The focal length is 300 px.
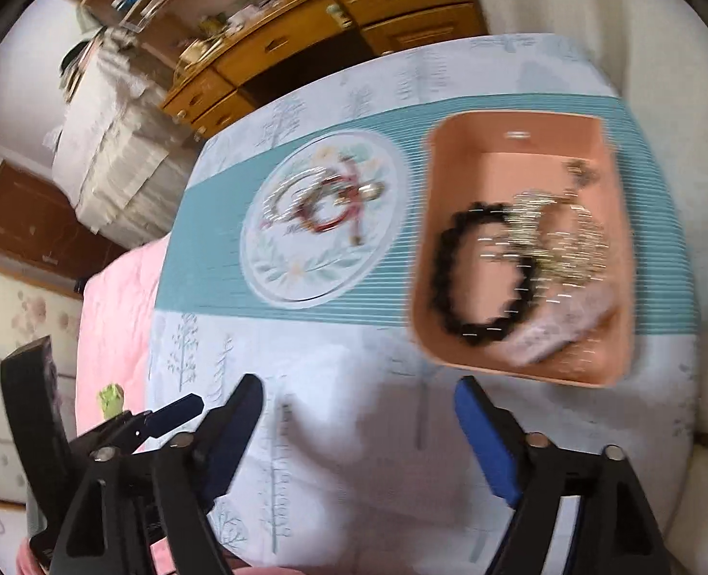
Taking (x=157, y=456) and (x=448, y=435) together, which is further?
(x=448, y=435)

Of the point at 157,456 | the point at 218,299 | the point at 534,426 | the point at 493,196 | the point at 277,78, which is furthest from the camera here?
the point at 277,78

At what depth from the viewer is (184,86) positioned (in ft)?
2.694

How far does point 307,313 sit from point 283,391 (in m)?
0.072

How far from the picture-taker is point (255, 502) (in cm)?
22.3

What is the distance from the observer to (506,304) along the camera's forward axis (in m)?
0.176

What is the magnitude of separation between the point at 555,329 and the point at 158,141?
1536 mm

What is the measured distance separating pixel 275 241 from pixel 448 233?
0.180 meters

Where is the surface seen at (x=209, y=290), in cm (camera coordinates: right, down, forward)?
(-17.9, 0.1, 33.8)

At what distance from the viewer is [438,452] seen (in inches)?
6.66

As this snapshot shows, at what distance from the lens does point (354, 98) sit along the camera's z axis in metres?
0.319

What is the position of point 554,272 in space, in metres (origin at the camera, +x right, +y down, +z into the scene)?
(0.123, -0.011, 0.152)

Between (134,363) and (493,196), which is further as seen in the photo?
(134,363)

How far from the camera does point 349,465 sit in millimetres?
195

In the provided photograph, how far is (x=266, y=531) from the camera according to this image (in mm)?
208

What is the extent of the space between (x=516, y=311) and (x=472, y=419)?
0.101 meters

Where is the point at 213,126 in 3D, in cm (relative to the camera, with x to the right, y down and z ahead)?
(-61.7, -71.8, 105.9)

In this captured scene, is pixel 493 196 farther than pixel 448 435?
Yes

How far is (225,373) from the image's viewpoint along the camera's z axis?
0.284 meters

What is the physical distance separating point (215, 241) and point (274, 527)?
0.347 meters

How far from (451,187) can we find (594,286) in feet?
0.406

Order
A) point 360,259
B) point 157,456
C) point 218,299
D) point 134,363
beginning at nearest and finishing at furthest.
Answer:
point 157,456, point 360,259, point 218,299, point 134,363

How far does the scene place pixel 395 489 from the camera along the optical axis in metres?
0.173
